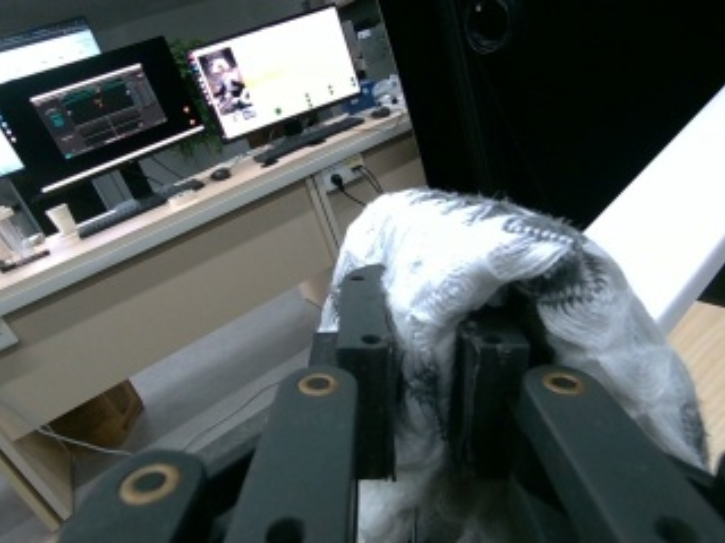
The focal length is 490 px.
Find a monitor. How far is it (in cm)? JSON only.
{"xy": [273, 73], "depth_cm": 189.4}
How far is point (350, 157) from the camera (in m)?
1.74
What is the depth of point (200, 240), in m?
1.56
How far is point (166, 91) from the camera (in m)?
1.79
